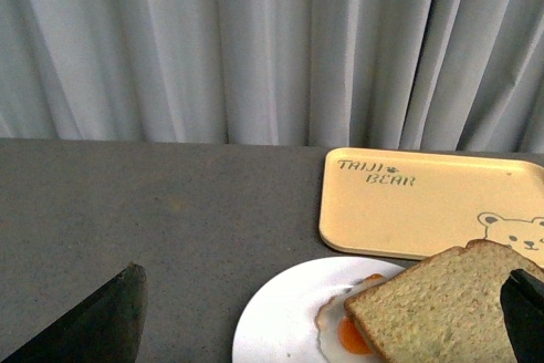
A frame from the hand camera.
What is the distance that the fingertips are from the egg? Answer in a sentence.
=> The egg lies roughly 27.3cm from the fingertips.
